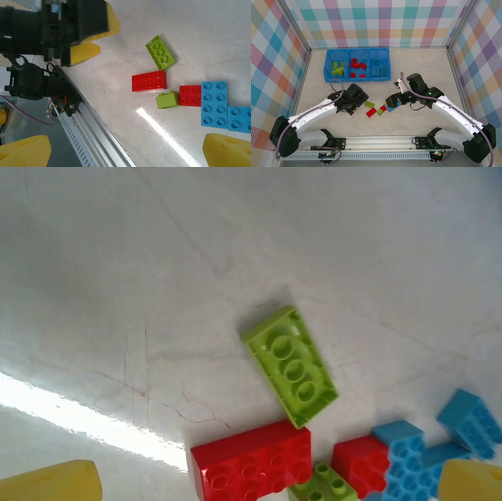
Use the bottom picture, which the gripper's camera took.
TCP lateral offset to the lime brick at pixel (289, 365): Right: 1 cm
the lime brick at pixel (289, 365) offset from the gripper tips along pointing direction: 9 cm
